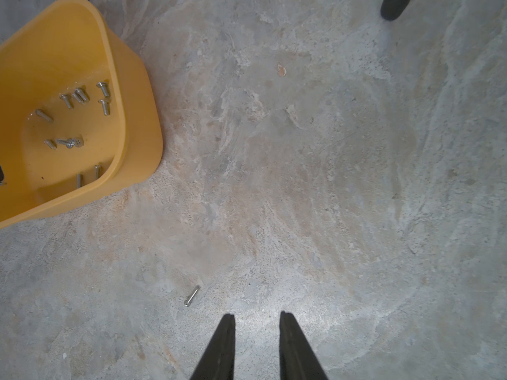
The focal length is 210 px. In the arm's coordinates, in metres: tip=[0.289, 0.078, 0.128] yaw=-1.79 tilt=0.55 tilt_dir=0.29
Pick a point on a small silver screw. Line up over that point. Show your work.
Small silver screw: at (104, 102)
Going straight down, the gripper lands at: (294, 257)
Error right in the image ≈ -0.228 m
Error up in the image ≈ 0.164 m
Image right, in the arm's axes = (cos(yaw), sin(yaw)) = (cos(-1.79), sin(-1.79)) = (-0.217, -0.976)
Image up, in the arm's axes = (-sin(yaw), cos(yaw)) = (0.976, -0.217)
Move = error right × image right + error up × image up = -0.228 × (-0.217, -0.976) + 0.164 × (0.976, -0.217) = (0.210, 0.187) m
Target = tip + move = (0.289, 0.078) + (0.210, 0.187) = (0.499, 0.265) m
Distance to move = √(0.210² + 0.187²) = 0.281 m
Lined up before moving (within 0.02 m)? 0.281 ≥ 0.02, so no
